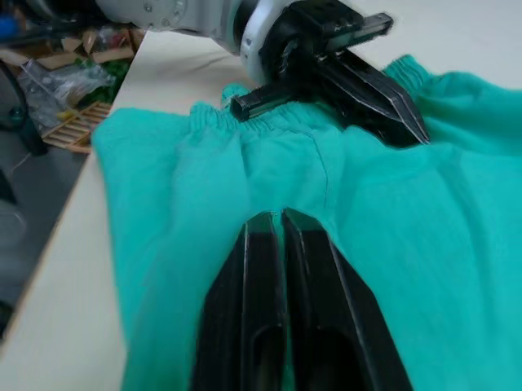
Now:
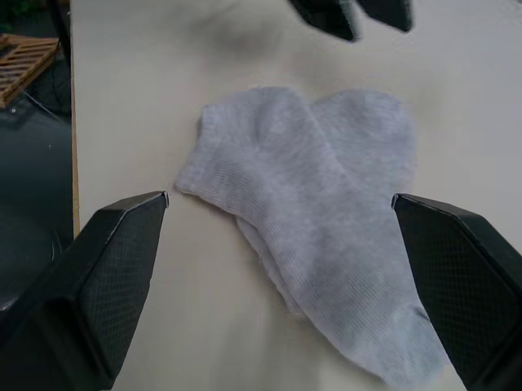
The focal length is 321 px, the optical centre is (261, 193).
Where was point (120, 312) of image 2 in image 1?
on the gripper
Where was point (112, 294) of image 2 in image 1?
on the gripper
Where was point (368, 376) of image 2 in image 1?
out of view
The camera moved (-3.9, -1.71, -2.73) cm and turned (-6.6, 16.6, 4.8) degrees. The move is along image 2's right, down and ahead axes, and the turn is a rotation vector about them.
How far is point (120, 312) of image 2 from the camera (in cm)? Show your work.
In image 1: it moves with the camera, so can't triangulate
Depth ≈ 6.8 cm
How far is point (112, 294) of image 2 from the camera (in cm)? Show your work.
In image 1: it moves with the camera, so can't triangulate
Depth ≈ 6.4 cm
